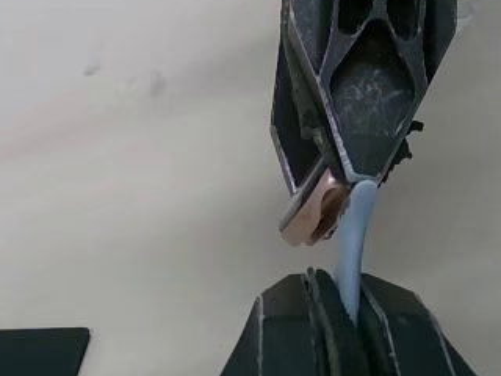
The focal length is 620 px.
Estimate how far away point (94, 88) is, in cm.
29.8
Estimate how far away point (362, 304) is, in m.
0.082
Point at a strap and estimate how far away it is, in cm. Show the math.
Position in the image: (354, 231)
Edge pixels: (344, 304), (362, 180)
Apparent size = sqrt((362 - 344)^2 + (304 - 180)^2) = 125 px
Real size ≈ 1.7 cm
Distance = focal length * real size / apparent size = 620 * 1.7 / 125 = 8.4 cm
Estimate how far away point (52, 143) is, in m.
0.286
